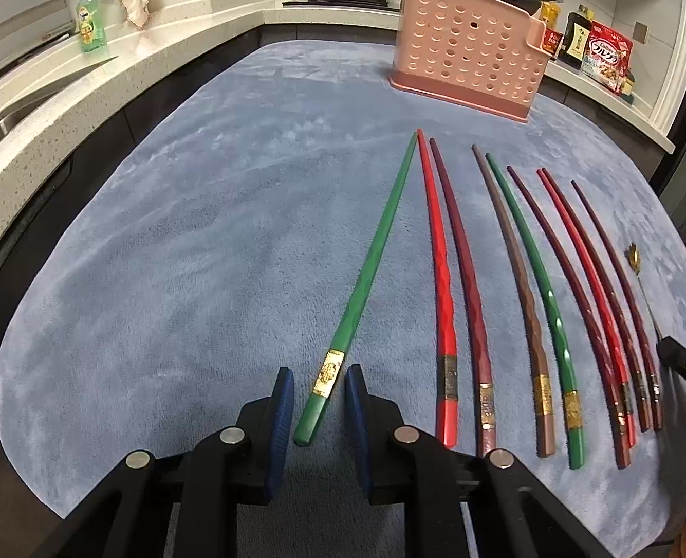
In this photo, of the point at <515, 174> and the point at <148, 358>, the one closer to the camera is the point at <148, 358>.
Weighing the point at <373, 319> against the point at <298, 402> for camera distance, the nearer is the point at <298, 402>.
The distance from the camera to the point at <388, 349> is 133 millimetres.
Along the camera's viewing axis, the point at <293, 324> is 136 millimetres out.
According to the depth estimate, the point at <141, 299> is 135 millimetres from the camera.
